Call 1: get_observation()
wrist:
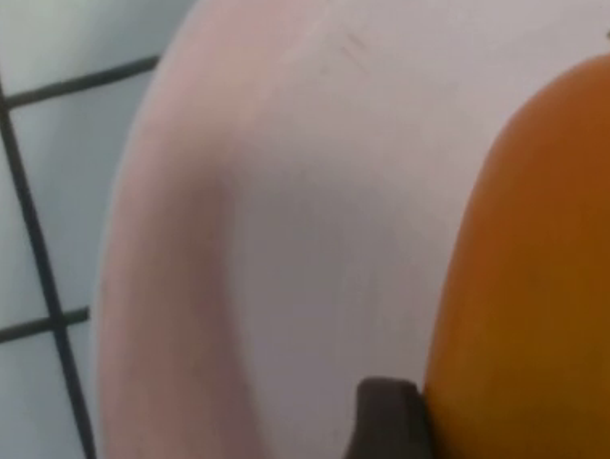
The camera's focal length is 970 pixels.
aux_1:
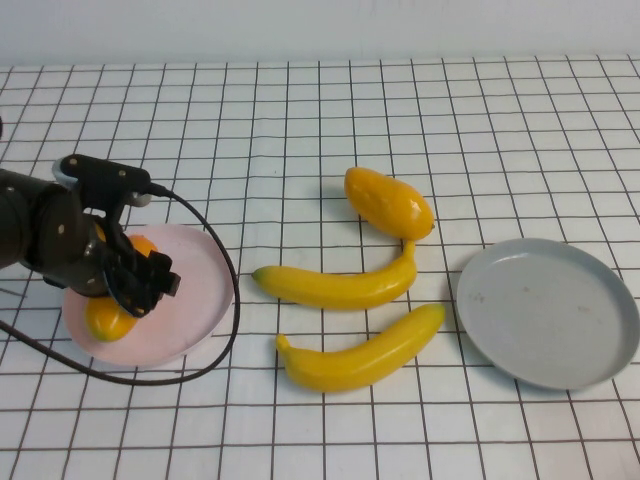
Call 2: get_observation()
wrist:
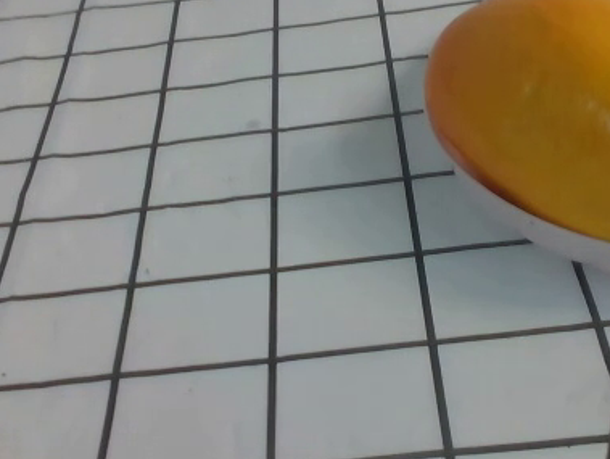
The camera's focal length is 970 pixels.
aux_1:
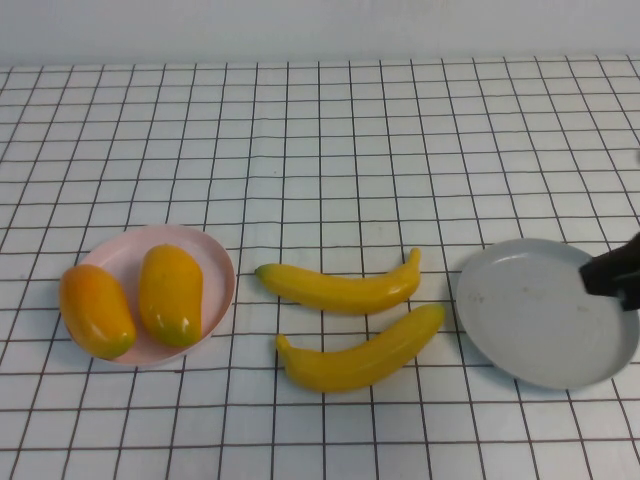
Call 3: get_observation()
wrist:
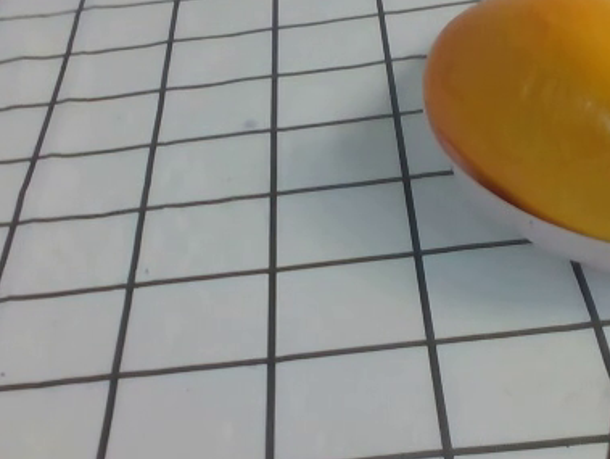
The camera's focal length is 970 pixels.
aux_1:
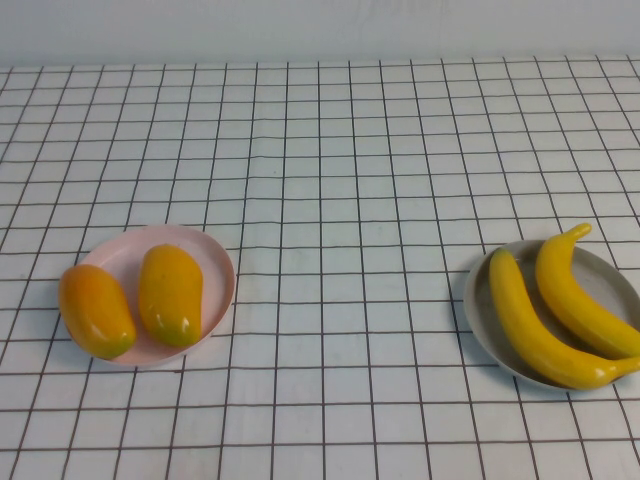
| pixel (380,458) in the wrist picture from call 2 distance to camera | 0.267m |
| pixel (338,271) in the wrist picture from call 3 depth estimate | 0.326m |
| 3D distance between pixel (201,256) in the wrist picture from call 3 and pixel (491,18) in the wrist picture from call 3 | 0.127m |
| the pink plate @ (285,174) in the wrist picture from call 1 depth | 0.177m |
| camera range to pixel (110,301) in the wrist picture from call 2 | 0.333m |
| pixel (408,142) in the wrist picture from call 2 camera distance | 0.374m |
